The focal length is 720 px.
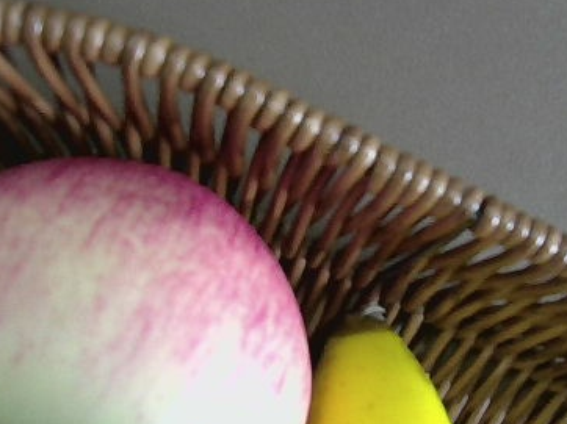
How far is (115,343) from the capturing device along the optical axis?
0.102m

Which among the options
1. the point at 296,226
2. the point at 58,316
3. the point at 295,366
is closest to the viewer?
the point at 58,316

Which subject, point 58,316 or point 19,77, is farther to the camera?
point 19,77

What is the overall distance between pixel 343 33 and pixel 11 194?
0.078 metres

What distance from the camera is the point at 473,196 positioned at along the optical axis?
4.77 inches

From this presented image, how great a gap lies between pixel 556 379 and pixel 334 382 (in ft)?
0.198

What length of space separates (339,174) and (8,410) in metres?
0.062

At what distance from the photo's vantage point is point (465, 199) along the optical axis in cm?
12.1

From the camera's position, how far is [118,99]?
13.8 centimetres

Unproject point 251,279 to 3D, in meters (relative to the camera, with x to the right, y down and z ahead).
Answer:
(-0.005, 0.011, 0.121)

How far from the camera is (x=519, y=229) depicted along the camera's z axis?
12.2 centimetres

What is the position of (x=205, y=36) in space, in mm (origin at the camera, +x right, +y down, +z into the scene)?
(-17, -38, 160)

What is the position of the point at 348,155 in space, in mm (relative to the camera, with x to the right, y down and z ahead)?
(11, -9, 119)

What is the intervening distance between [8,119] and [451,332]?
0.345ft

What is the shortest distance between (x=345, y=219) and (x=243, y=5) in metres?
0.052

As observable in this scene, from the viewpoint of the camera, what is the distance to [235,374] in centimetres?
11.0

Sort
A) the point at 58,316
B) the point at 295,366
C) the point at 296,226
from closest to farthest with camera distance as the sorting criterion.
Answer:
1. the point at 58,316
2. the point at 295,366
3. the point at 296,226

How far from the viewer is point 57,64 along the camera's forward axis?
126 millimetres

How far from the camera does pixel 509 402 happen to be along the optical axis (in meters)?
0.175

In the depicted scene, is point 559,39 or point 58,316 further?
point 559,39

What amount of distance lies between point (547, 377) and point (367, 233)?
64mm

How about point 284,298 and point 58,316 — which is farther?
point 284,298

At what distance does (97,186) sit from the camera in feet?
0.395
